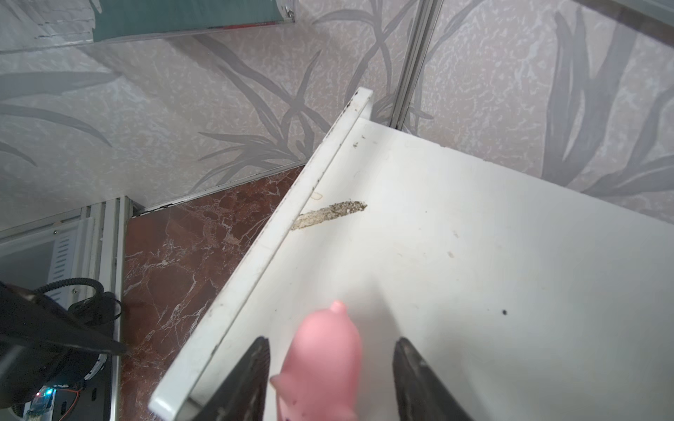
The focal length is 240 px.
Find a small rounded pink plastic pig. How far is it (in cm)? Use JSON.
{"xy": [314, 385], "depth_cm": 8.4}
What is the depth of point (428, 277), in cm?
13.1
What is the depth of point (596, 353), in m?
0.113
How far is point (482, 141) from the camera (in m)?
0.487
